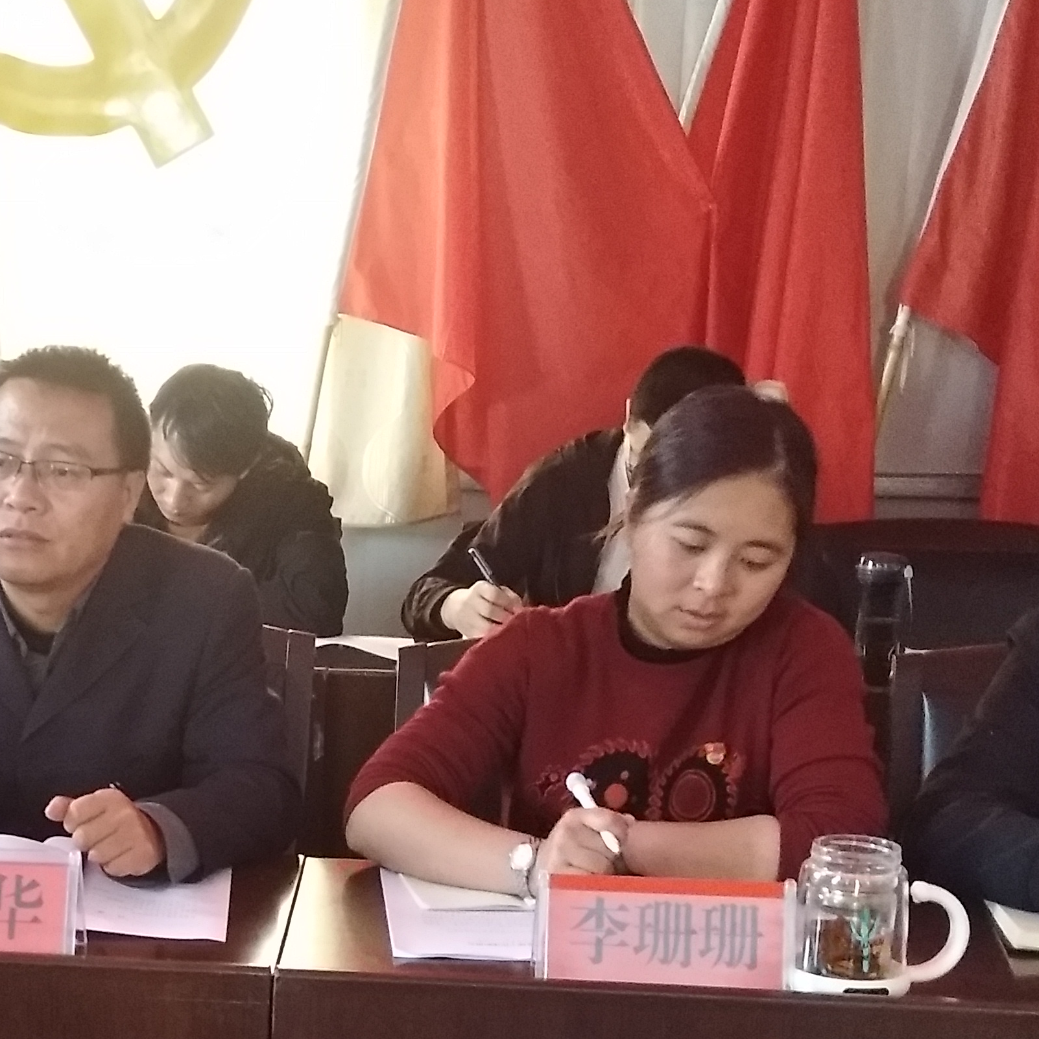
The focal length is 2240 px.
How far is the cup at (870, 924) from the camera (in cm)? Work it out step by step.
Opposite edges: (786, 915), (968, 915)
Real size ≈ 14.7 cm
Size in the image = 968 − 786 = 182 px
Distance from the camera = focal length × real size ÷ size in the image = 2240 × 14.7 ÷ 182 = 180.9 cm
